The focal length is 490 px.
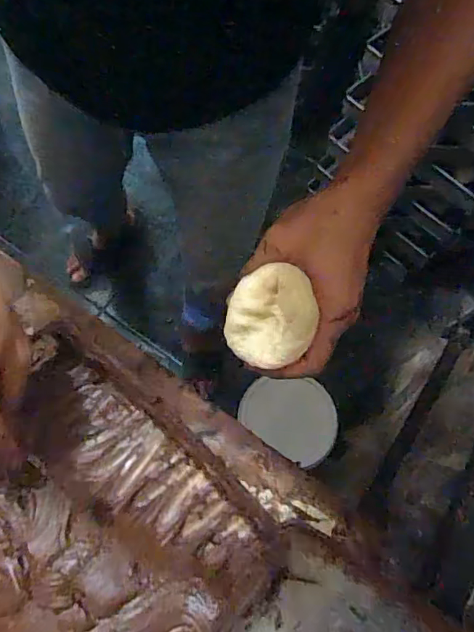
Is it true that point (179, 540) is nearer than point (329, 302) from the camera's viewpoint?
No

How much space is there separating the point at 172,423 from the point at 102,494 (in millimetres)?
88

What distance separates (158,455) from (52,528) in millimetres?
106

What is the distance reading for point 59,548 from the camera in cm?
40.9

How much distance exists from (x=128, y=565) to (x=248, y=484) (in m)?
0.12

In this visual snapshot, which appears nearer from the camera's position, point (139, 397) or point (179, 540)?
point (179, 540)

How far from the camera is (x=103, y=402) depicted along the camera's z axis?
1.572ft

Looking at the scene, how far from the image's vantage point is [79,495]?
17.14 inches

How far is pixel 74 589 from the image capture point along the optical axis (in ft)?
1.30

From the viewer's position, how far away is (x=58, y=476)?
0.44 m

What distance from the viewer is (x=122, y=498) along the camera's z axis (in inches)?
17.39

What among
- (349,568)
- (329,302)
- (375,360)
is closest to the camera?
(329,302)

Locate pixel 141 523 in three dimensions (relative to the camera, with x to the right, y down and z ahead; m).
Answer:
(-0.083, 0.180, 0.433)

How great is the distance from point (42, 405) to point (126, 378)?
0.08m

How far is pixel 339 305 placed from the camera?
12.70 inches

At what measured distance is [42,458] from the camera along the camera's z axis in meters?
0.44

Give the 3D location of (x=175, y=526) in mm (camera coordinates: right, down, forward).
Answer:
(-55, 186, 440)

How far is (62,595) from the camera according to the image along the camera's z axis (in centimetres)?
39.4

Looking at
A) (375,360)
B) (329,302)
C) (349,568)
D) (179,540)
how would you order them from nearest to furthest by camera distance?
(329,302) < (349,568) < (179,540) < (375,360)

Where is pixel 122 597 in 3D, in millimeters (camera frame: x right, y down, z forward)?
(-91, 225, 400)

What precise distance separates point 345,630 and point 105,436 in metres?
0.25

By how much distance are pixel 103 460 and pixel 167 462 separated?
6.0cm

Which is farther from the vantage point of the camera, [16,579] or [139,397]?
[139,397]
